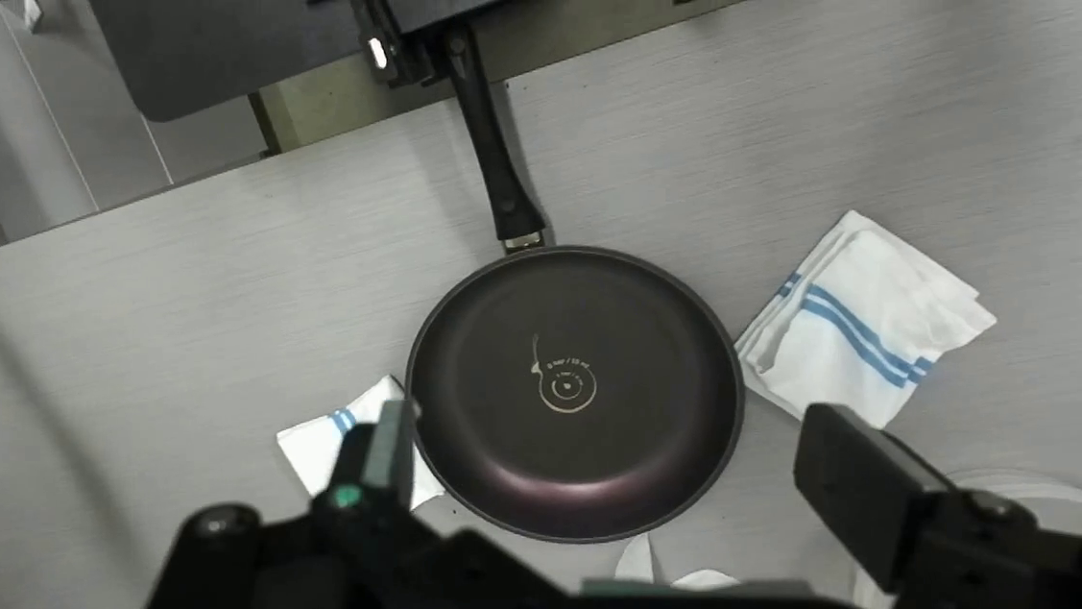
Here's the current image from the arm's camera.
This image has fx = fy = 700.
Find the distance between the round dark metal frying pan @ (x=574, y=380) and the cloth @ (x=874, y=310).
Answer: 27.7 centimeters.
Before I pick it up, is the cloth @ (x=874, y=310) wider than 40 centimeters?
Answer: Nope.
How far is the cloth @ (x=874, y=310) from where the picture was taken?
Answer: 62.8 centimeters.
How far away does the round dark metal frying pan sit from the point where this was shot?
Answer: 71.7 centimeters.
